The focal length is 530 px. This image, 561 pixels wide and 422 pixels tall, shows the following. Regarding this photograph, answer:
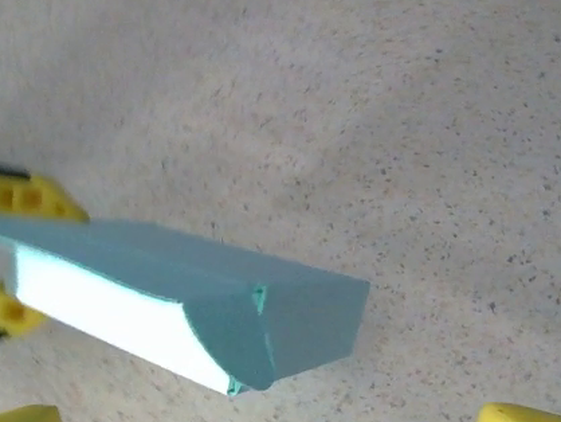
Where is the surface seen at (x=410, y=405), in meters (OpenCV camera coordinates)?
(0.073, 0.110, 0.294)

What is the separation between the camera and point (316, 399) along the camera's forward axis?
307 mm

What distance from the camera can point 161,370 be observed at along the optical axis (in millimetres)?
337

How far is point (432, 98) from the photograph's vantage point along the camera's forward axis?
377mm

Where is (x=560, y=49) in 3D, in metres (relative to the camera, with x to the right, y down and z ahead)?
(0.192, -0.111, 0.370)

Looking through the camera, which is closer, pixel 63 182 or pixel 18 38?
pixel 63 182

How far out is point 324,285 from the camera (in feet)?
0.752

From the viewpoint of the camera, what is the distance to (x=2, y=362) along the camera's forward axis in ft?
1.202

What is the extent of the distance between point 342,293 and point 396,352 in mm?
84

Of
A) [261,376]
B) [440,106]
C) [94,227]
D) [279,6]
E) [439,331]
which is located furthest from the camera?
[279,6]

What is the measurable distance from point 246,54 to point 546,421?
1.302ft

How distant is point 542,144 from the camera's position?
343 millimetres

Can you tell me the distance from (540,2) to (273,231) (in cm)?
25.5

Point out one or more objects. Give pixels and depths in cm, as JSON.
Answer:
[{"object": "box", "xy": [191, 292], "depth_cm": 16.5}]

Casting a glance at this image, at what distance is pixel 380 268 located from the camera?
333 mm

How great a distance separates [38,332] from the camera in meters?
0.370

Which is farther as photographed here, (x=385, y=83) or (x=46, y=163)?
(x=46, y=163)

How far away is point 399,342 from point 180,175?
0.201 meters
